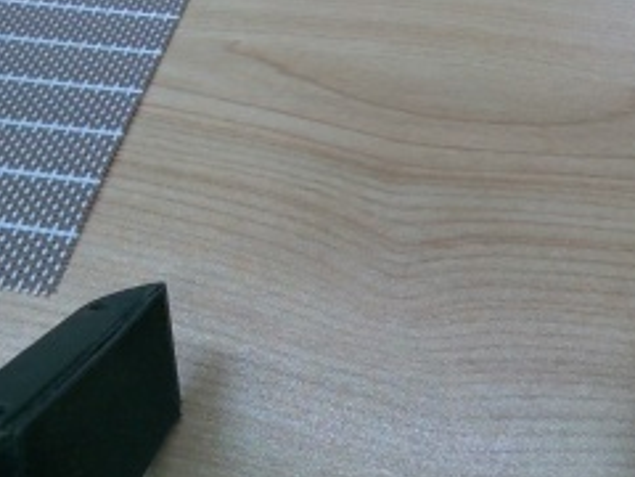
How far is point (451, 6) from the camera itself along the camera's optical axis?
0.143m

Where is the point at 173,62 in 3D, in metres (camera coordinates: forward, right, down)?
(0.142, -0.033, -0.041)

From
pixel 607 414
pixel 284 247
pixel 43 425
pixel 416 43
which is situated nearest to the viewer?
pixel 43 425

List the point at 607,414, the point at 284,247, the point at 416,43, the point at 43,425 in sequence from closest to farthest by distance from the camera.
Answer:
the point at 43,425 → the point at 607,414 → the point at 284,247 → the point at 416,43

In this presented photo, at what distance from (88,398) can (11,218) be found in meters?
0.071

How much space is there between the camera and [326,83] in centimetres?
13.4

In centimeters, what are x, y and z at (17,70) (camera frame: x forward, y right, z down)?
(14.5, -6.9, -3.9)

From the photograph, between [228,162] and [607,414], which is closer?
[607,414]

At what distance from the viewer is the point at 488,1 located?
0.470 feet

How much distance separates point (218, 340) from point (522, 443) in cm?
5.6

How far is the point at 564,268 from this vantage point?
10.5 centimetres

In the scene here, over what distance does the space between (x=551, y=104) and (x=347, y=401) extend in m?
0.079

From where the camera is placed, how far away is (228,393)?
0.331ft

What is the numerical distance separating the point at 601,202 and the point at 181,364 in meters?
0.087

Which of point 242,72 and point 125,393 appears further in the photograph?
point 242,72

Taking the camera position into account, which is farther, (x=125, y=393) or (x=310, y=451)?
(x=310, y=451)

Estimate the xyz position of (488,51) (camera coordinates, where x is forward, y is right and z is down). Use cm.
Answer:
(13.5, 4.1, -4.4)

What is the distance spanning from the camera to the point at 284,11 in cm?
14.8

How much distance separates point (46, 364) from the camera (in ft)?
0.217

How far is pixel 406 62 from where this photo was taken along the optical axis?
0.444 feet

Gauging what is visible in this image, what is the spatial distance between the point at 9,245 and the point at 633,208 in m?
0.125

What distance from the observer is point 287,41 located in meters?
0.142

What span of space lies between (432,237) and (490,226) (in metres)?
0.012
